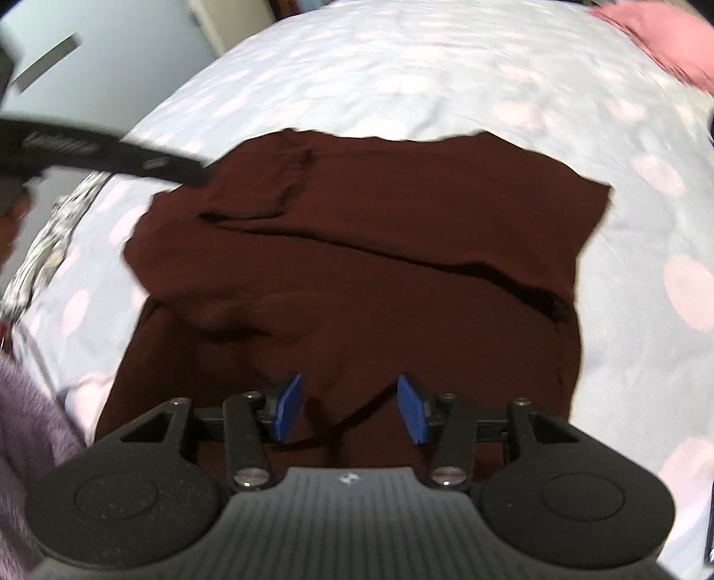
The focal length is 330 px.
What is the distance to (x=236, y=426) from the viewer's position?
7.6cm

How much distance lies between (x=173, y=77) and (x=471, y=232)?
2.149 metres

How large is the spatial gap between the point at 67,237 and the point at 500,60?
86.0 cm

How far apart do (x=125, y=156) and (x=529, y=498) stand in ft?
0.637

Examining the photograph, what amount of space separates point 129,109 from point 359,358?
6.490ft

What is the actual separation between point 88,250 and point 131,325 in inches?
10.58

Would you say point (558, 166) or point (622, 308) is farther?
point (558, 166)

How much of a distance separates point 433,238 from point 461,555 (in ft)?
0.714

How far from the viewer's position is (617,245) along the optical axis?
20.0cm

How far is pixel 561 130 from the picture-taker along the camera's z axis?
0.928 ft

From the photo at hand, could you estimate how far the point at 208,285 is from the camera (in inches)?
10.81

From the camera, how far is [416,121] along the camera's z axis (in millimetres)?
340

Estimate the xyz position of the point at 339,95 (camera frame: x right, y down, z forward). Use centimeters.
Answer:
(-1.6, -30.2, 42.5)

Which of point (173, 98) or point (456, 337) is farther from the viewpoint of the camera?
point (173, 98)

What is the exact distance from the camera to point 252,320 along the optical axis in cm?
24.4

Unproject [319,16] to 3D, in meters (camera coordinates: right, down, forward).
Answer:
(-0.129, -1.166, 0.991)

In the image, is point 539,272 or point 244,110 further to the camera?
point 244,110

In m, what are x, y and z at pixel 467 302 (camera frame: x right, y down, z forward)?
(0.074, 0.000, 0.207)

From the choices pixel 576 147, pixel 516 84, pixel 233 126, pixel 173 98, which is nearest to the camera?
pixel 576 147

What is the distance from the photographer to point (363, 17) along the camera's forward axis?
0.767 m

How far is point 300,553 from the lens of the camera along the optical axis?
0.038 m

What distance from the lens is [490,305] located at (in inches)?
7.91

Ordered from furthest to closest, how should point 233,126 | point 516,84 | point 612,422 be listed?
point 233,126 > point 516,84 > point 612,422
